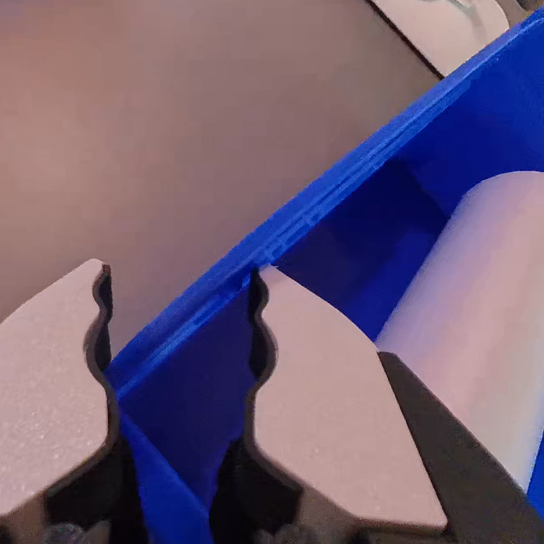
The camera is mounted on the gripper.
Question: Need to know if the white bottle @ x=497, y=299 is further from the camera than the spot at pixel x=377, y=232.
A) Yes B) No
Answer: B

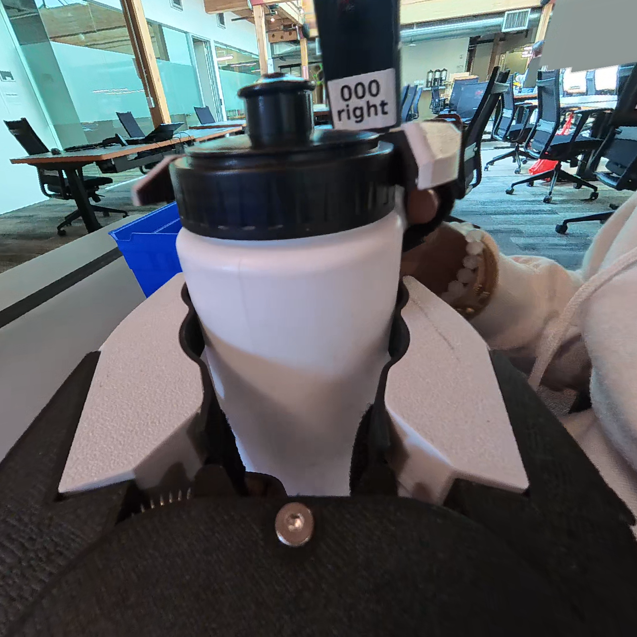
Question: Need to know if the black screw lid @ x=284, y=191 is further from the camera than the spot at pixel x=614, y=321.
A) Yes B) No
Answer: B

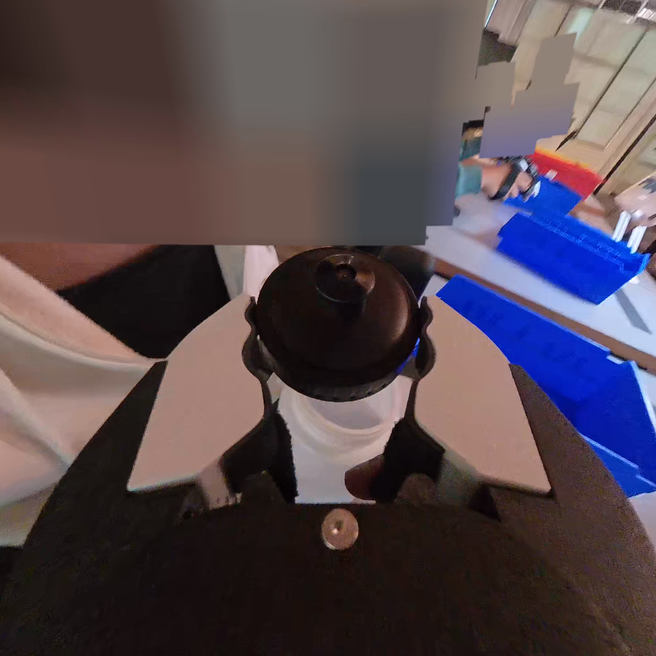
Question: Need to know if the spot at pixel x=513, y=287 is further from the camera than the bottle @ x=333, y=434.
A) No B) Yes
Answer: B

